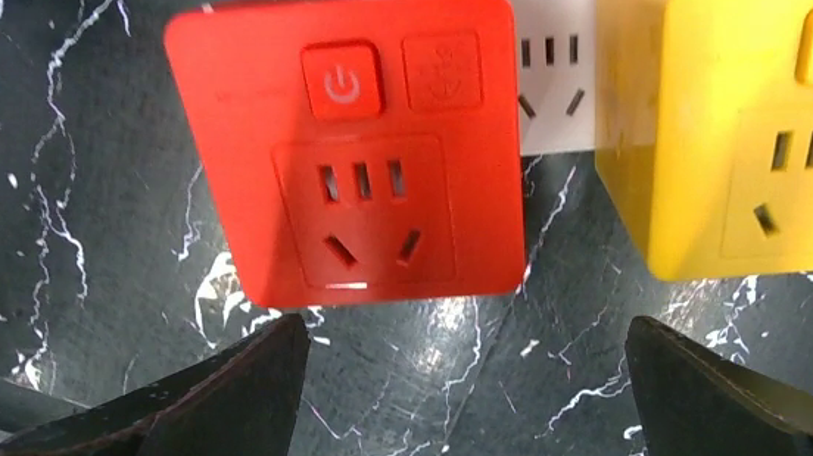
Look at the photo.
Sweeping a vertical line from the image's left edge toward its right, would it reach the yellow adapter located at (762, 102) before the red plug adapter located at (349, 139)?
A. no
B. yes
A
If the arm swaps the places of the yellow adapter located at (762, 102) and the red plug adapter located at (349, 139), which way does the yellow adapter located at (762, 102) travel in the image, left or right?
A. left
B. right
A
